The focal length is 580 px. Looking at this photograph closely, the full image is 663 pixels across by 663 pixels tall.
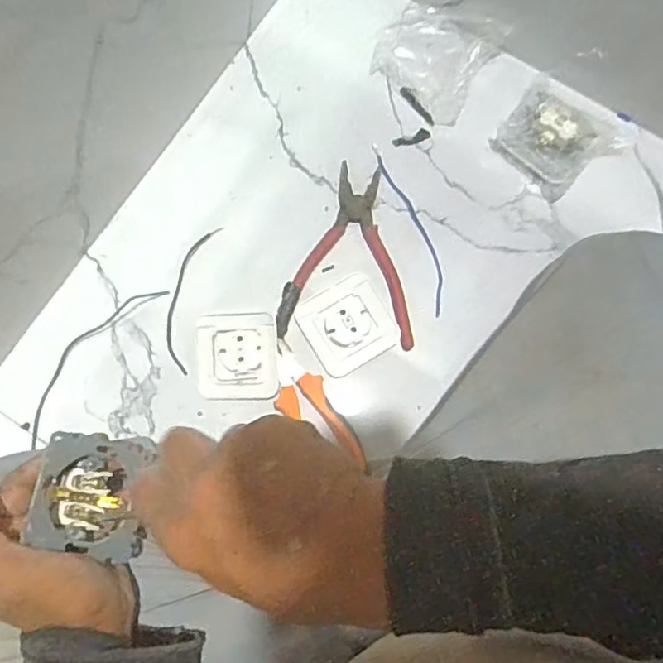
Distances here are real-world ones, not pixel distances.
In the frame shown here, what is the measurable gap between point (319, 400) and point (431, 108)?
0.321 metres

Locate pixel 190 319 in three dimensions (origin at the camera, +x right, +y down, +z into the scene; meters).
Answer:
(-0.135, -0.012, 0.552)

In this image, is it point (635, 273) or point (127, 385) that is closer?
point (635, 273)

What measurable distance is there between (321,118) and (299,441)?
427 mm

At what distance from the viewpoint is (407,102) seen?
603mm

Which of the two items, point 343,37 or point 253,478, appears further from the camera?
point 343,37

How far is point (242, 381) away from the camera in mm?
537

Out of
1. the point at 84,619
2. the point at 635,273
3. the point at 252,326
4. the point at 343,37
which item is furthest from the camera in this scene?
the point at 343,37

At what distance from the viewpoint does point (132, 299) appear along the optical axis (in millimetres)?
558

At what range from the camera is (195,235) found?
57.1 centimetres

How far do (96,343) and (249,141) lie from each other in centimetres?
25.4

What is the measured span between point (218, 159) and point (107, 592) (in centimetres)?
41.5

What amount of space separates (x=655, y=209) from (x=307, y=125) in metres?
0.364

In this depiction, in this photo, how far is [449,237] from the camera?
57.6 centimetres

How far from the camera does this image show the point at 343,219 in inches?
22.58

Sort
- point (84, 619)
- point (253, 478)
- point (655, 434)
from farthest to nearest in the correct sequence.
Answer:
1. point (655, 434)
2. point (84, 619)
3. point (253, 478)

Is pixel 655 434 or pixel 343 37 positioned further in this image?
pixel 343 37

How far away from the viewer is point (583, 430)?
1.344ft

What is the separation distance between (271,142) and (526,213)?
0.270 m

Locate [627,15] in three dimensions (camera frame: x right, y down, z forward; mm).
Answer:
(274, -293, 536)

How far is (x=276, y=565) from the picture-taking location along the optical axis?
245 mm

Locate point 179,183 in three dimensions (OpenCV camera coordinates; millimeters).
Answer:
(-154, -150, 582)

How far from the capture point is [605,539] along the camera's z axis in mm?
263
